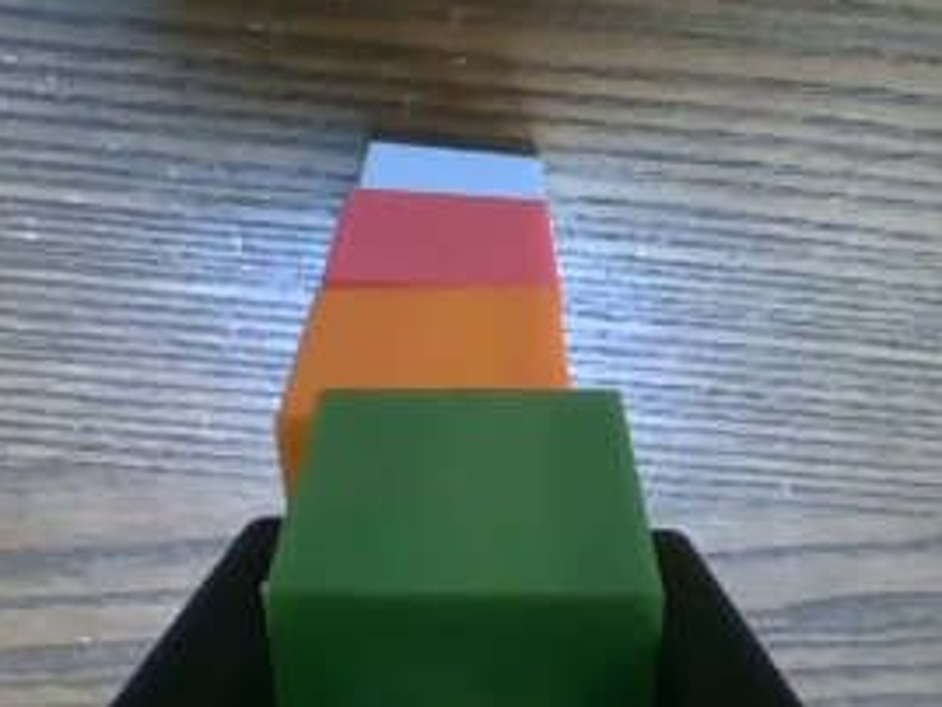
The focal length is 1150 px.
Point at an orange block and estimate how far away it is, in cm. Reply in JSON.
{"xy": [390, 337], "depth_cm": 11.5}
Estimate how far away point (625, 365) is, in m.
0.186
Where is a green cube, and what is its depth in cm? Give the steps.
Position in the image: (460, 617)
Opposite edges: (267, 626), (660, 626)
Apparent span = 660 - 267 = 393 px
Real span ~ 2.6 cm
Depth = focal length * real span / apparent span = 1150 * 2.6 / 393 = 7.6 cm
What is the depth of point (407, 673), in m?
0.076
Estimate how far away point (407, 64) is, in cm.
16.7
